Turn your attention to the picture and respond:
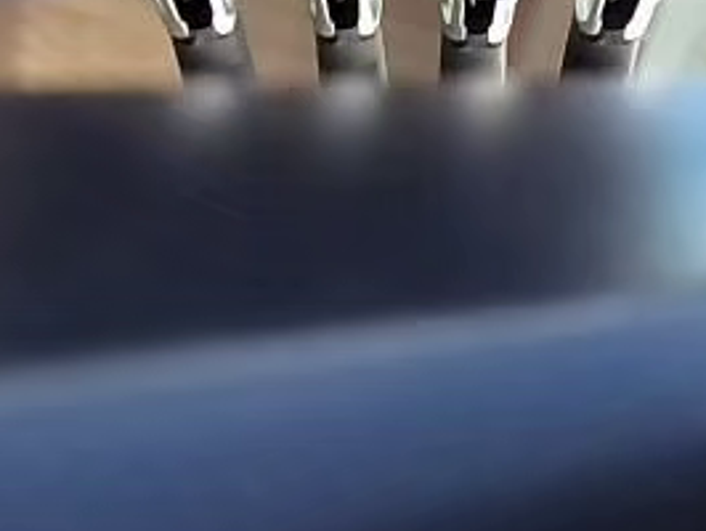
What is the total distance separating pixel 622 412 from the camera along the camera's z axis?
2.44 inches

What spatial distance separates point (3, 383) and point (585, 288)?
44 millimetres

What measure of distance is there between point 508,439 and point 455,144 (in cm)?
3.0

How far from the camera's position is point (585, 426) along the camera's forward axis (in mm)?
60

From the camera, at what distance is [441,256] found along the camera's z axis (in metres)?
0.067

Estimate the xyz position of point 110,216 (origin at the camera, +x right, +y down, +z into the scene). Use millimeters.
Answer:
(-18, -4, 64)

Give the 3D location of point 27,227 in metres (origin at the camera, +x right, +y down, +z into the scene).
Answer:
(-0.024, -0.003, 0.062)

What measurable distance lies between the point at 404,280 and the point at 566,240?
1.6 centimetres

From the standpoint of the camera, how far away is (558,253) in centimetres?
6.9

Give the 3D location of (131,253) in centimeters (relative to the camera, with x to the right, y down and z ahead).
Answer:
(-1.6, -0.1, 6.2)

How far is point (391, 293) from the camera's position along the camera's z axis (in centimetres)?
6.3

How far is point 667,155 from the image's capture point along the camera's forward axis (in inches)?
3.16

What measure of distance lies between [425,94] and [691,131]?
3.0 cm

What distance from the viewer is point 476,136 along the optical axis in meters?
0.077

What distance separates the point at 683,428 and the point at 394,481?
2.5 cm

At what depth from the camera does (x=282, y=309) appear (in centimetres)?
6.1

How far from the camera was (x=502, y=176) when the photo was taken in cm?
7.4

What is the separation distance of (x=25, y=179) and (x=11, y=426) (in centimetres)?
2.0
